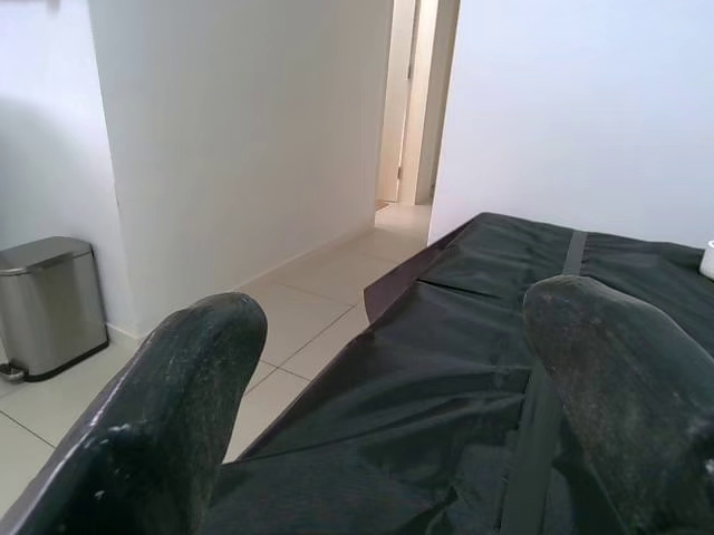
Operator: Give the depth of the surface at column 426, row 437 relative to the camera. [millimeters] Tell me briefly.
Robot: Somewhere near 235 millimeters.
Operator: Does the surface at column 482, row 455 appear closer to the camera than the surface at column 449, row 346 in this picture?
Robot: yes
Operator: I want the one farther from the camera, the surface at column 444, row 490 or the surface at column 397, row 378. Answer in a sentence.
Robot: I'd go with the surface at column 397, row 378.
